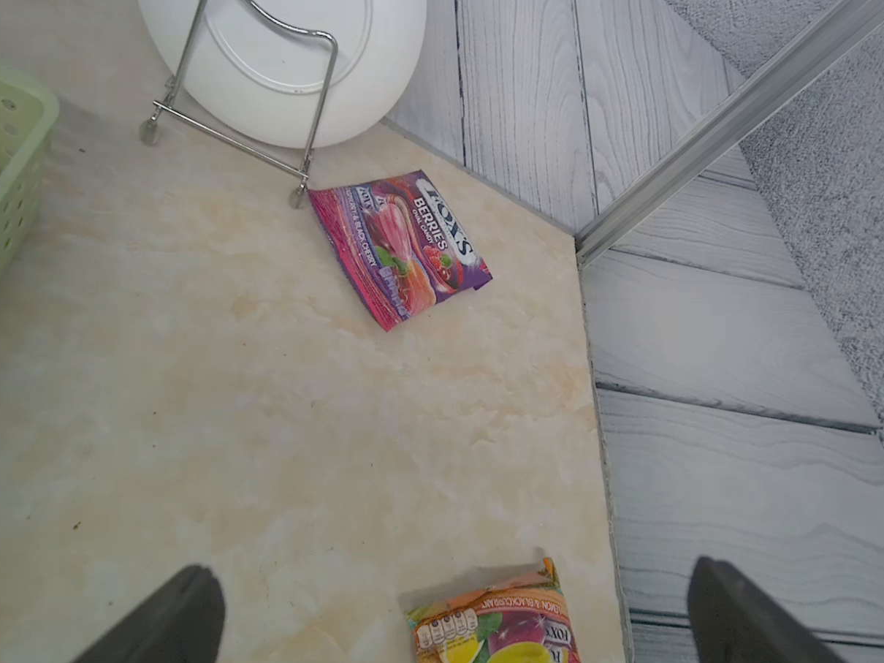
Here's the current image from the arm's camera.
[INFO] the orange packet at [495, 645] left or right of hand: right
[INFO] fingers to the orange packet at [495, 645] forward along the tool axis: 12.1 centimetres
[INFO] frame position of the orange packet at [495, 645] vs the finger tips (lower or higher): lower
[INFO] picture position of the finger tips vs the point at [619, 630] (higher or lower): higher
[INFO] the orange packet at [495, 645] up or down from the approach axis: down
